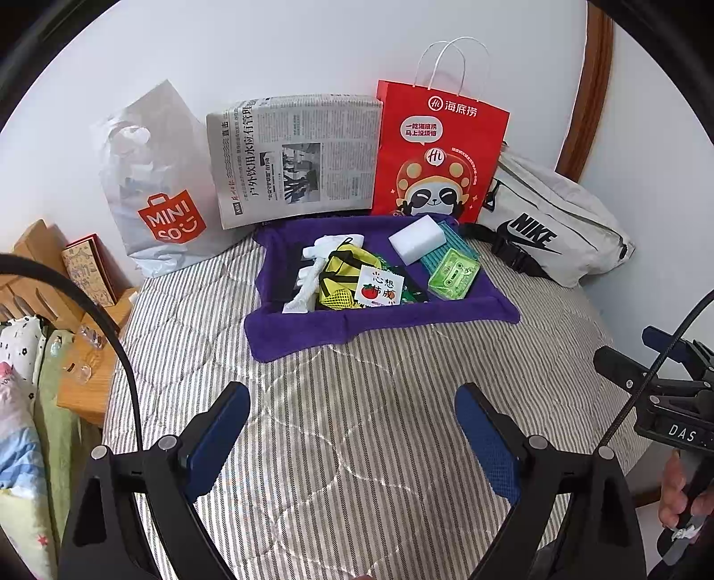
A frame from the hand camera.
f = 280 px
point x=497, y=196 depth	18 inches
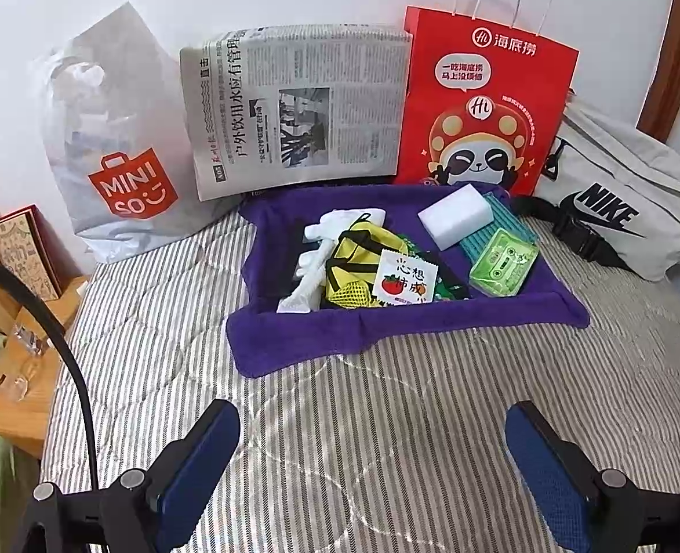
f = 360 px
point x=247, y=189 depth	16 inches
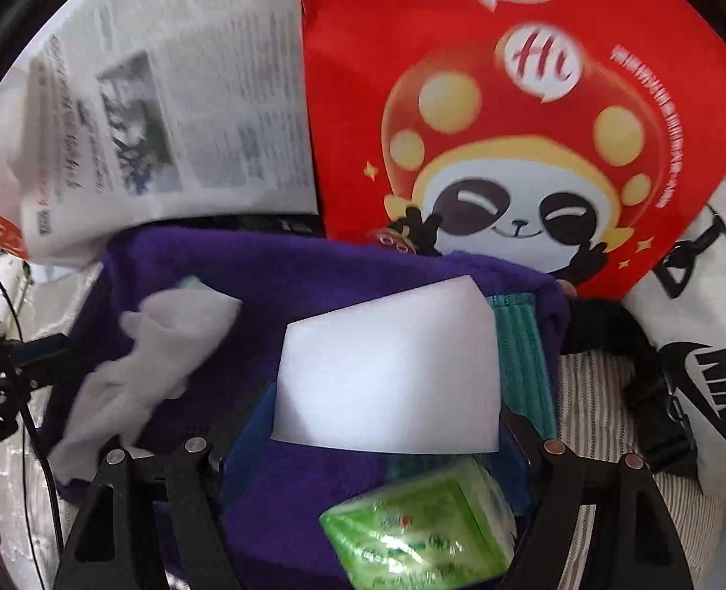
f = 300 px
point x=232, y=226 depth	8 inches
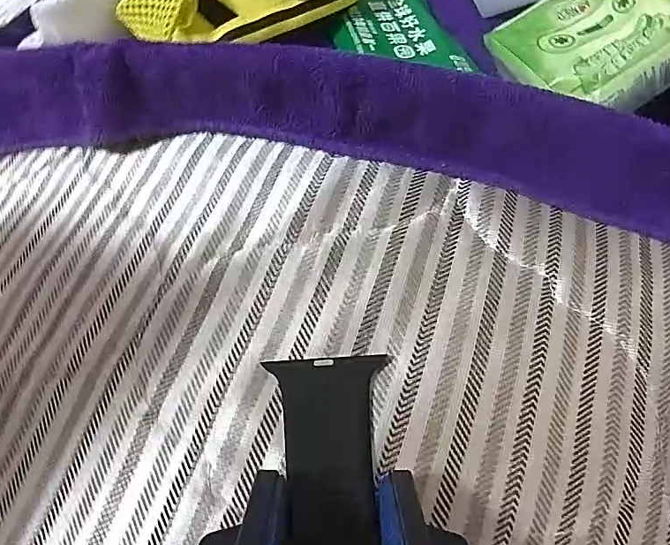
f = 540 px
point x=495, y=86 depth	6 inches
